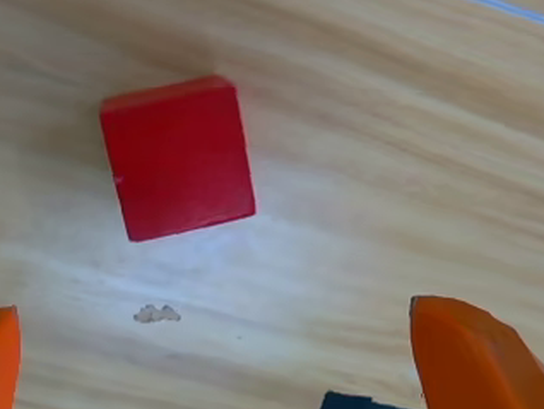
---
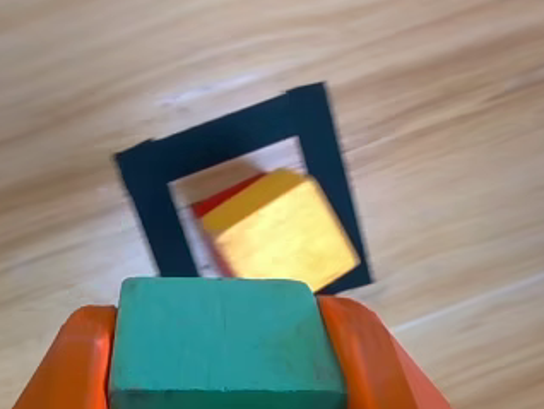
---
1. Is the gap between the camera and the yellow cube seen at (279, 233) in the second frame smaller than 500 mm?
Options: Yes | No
Yes
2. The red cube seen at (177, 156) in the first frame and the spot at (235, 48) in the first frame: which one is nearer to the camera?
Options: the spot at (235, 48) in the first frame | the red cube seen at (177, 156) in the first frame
the red cube seen at (177, 156) in the first frame
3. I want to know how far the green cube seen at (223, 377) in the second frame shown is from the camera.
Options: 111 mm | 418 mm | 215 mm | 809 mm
111 mm
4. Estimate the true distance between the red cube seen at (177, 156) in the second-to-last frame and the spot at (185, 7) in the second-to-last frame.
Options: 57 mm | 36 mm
57 mm
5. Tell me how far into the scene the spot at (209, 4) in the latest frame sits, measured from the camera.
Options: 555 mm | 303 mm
303 mm
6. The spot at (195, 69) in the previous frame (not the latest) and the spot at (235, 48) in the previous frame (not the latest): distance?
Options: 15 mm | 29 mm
15 mm
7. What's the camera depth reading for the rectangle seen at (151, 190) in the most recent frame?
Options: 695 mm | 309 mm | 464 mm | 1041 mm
309 mm
